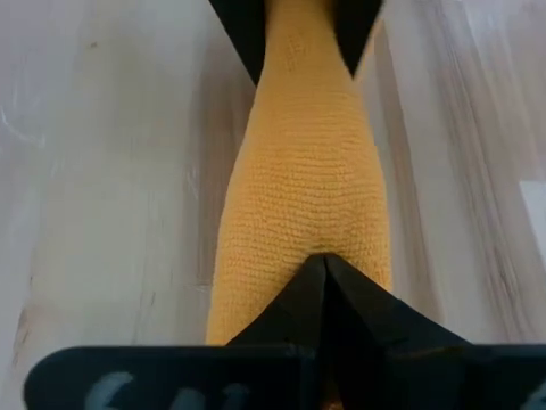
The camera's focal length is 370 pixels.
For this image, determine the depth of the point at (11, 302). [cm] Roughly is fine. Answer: 14 cm.
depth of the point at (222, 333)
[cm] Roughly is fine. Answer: 11 cm.
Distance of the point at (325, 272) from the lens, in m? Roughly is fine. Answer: 0.09 m.
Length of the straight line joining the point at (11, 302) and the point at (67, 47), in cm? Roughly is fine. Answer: 11 cm.
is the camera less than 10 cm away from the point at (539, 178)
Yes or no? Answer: No.
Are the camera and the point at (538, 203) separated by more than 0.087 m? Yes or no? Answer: Yes.
